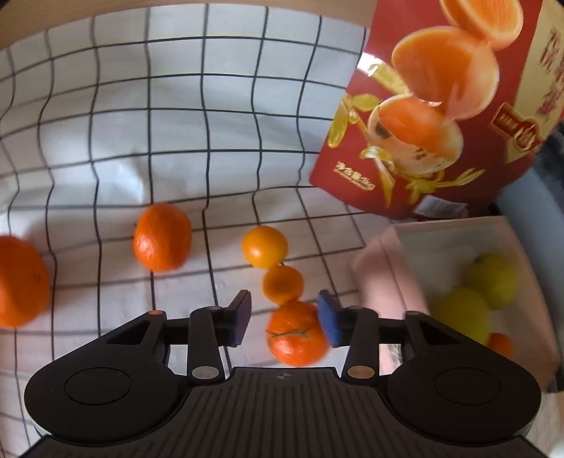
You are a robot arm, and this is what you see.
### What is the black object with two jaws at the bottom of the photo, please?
A robot gripper

### Where along the depth axis is the checked tablecloth near [176, 123], counting from the camera? Answer in a sentence.
That's 18.2 cm.

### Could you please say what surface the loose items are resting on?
A white cloth with dark grid lines

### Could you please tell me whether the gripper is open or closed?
The gripper is open.

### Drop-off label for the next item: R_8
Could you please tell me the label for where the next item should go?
The next item should go to R_8.

### Give me the range from the camera to the spot near [297, 333]. Tell me briefly.
Roughly 15.4 cm.

